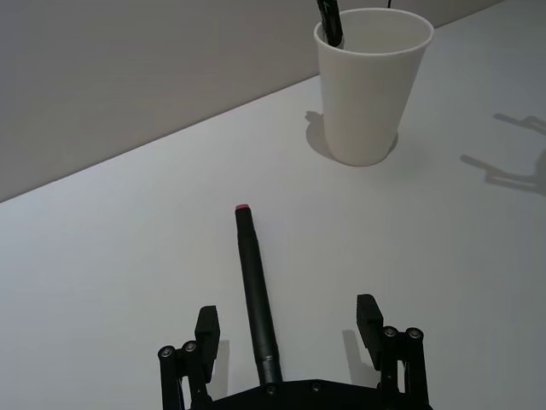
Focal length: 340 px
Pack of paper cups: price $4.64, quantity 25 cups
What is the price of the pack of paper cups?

$4.64

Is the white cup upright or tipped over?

The white cup is standing upright.

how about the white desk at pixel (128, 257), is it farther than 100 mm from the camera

Yes.

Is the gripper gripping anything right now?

No, its fingers are apart and nothing is gripped between them.

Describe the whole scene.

A black two-fingered gripper is at the bottom of the view, over a plain white surface. A slim black stick-like object with a reddish tip lies in front of it, and a white cup with a dark object in it stands farther back. A plain pale wall is behind, and some shadows fall on the surface at the right.

